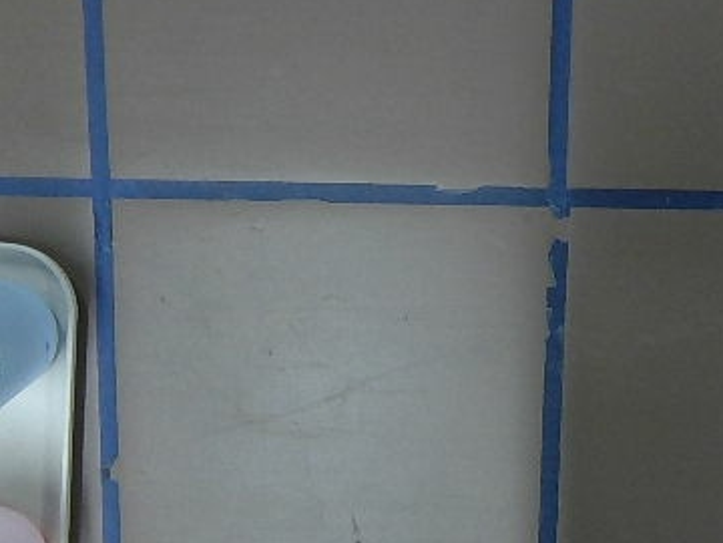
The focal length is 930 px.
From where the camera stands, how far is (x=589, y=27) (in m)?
0.46

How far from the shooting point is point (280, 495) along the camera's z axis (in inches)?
20.22

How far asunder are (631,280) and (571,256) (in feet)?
0.11

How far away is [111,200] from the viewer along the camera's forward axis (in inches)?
19.96

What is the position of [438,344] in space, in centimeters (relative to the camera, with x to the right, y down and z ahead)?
(4.1, 3.9, 49.1)

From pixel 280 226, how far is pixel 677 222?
0.21 meters

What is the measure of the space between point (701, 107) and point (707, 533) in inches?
8.88

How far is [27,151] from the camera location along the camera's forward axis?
510mm

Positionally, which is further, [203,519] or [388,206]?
[203,519]

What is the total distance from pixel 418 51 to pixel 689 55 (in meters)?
0.14

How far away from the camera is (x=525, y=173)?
474 mm

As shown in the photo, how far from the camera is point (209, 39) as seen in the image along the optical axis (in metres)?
0.49

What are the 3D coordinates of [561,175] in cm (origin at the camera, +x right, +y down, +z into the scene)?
(10.2, -4.9, 47.2)

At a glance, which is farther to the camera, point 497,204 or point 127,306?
point 127,306

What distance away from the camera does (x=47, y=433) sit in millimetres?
524

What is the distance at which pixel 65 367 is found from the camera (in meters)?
0.52

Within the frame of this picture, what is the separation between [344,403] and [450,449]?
6.2cm

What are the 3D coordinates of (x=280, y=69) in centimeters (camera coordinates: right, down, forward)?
(-4.1, -10.3, 48.6)

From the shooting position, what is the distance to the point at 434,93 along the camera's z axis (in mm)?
476

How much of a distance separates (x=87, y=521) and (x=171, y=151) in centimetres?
21.0
